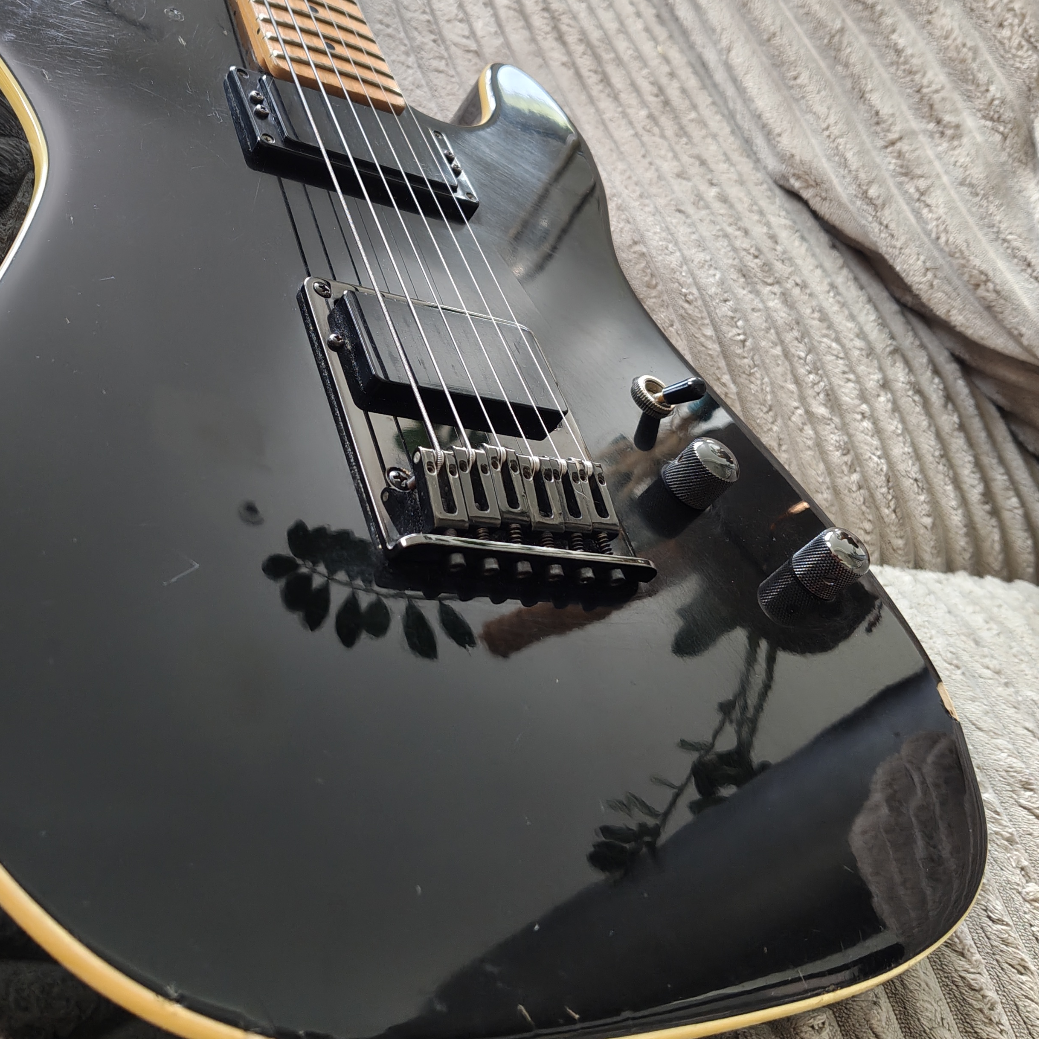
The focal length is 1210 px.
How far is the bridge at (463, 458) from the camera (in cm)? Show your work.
Edges: (303, 283), (653, 575)
Real size ≈ 13.0 cm
Apparent size = √((653 − 303)² + (575 − 283)²) = 456 px
Distance = focal length × real size ÷ apparent size = 1210 × 13.0 ÷ 456 = 34.5 cm
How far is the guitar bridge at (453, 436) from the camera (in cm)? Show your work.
Edges: (305, 280), (655, 573)
Real size ≈ 13.0 cm
Apparent size = √((655 − 305)² + (573 − 280)²) = 456 px
Distance = focal length × real size ÷ apparent size = 1210 × 13.0 ÷ 456 = 34.5 cm
